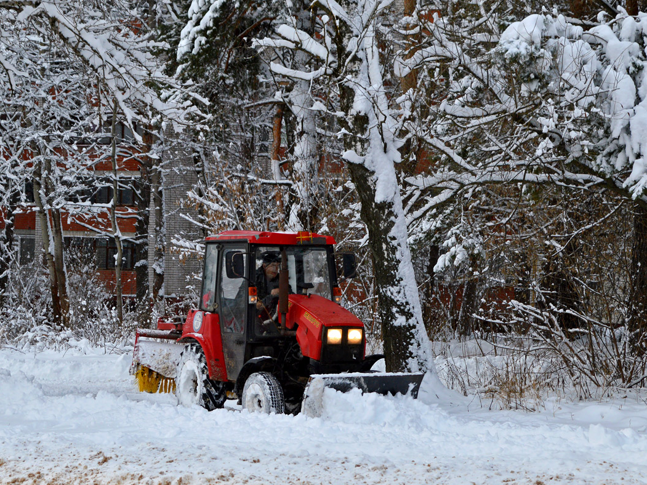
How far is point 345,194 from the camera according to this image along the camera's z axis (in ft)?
98.6

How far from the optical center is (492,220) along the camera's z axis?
1139 inches

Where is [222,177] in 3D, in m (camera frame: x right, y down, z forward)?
(-2.02, -1.30, 29.72)

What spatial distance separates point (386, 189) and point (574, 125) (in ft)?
9.76

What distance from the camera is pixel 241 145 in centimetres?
3536

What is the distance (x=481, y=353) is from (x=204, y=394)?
8.03 m

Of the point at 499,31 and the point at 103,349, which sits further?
the point at 103,349

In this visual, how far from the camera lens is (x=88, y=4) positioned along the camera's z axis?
82.2 feet

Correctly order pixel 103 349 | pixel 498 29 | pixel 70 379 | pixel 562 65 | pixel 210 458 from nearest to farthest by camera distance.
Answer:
pixel 210 458 → pixel 562 65 → pixel 498 29 → pixel 70 379 → pixel 103 349

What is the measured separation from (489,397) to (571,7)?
7.86 meters

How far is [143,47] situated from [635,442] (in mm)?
10983

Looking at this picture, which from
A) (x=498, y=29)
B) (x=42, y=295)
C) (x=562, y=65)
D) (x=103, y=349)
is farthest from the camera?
(x=42, y=295)

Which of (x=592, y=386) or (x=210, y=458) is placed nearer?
(x=210, y=458)

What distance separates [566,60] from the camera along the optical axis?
1642 cm

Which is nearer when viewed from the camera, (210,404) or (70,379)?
(210,404)

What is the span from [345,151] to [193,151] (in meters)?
26.3

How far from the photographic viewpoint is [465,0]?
22241 millimetres

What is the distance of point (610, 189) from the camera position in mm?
19193

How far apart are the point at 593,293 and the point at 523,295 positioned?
831cm

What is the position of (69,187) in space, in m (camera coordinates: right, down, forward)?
(-7.32, -1.59, 42.74)

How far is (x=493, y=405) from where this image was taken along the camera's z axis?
54.3ft

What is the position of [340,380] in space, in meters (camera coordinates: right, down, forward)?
(0.15, 1.28, 13.71)

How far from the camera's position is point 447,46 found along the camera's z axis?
19.3 meters
